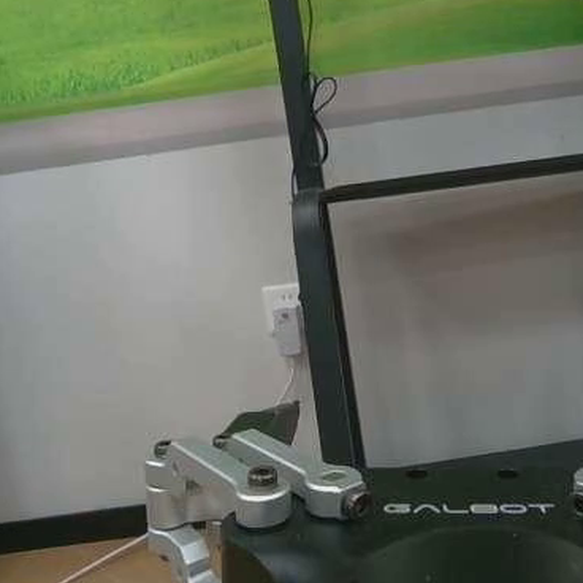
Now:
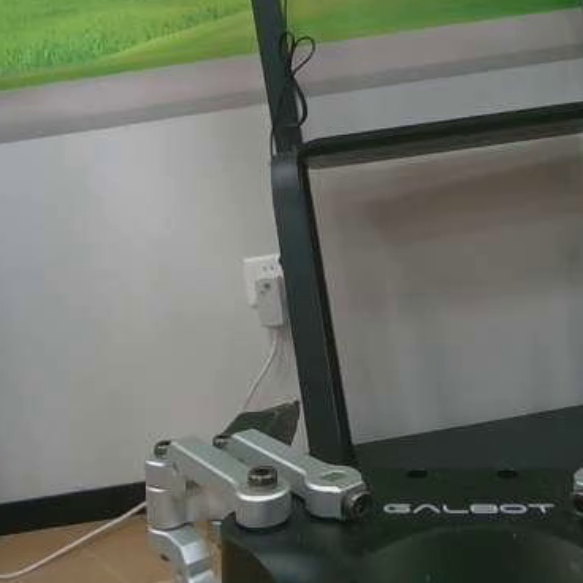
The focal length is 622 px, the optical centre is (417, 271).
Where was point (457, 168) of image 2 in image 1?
[475, 201]
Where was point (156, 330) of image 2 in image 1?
[175, 355]
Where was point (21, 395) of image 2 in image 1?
[44, 416]
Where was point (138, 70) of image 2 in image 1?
[162, 101]
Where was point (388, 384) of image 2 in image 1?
[403, 412]
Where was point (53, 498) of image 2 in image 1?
[73, 516]
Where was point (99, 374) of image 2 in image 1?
[119, 397]
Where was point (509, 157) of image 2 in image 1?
[527, 191]
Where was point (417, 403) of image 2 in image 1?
[431, 431]
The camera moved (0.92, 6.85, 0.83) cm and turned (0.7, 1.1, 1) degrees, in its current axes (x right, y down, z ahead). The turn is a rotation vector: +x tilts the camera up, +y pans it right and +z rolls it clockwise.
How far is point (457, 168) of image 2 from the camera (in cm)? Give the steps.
In image 1: (475, 201)
Lens distortion: small
With the camera's turn undone = (475, 201) rotated by (-0.7, -1.1, -1) degrees = (462, 208)
Parallax in y = 208 - 168 = 40 px
Pixels from centre = 208 - 271 = -63 px
Depth = (focal length * move down - pixels from centre * move ahead) / parallax = (622 * 6.85 - (-63) * 0.83) / 40 = (4260.7 - (-52.29)) / 40 = 4312.99 / 40 = 107.8 cm
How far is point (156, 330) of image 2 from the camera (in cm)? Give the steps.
In image 1: (175, 355)
Lens distortion: small
With the camera's turn undone = (175, 355) rotated by (-0.7, -1.1, -1) degrees = (162, 368)
Parallax in y = 368 - 330 = 38 px
Pixels from centre = 368 - 271 = 97 px
Depth = (focal length * move down - pixels from centre * move ahead) / parallax = (622 * 6.85 - 97 * 0.83) / 38 = (4260.7 - 80.51) / 38 = 4180.19 / 38 = 110.0 cm
